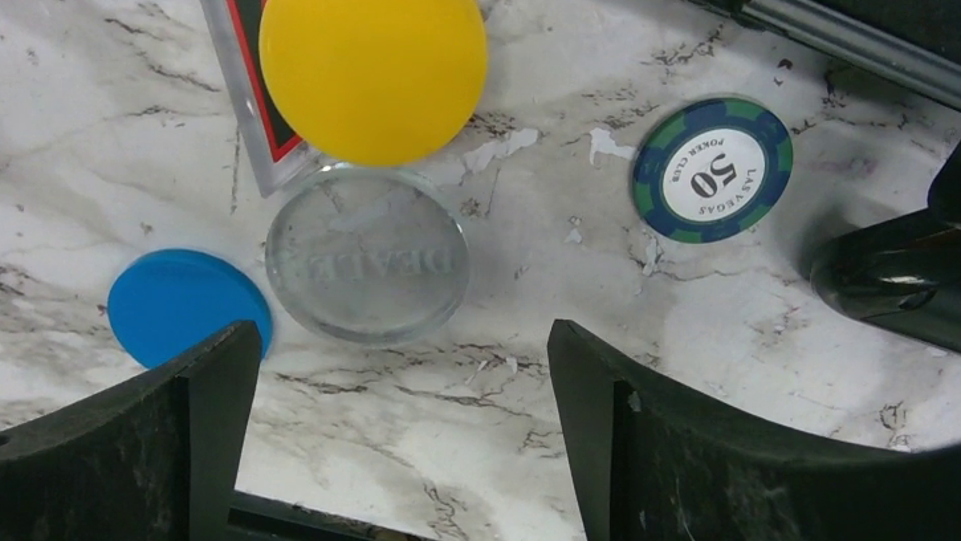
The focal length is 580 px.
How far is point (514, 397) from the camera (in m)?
0.196
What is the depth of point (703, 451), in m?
0.068
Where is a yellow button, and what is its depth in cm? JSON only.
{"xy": [374, 28], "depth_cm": 12.1}
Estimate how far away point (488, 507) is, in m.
0.227
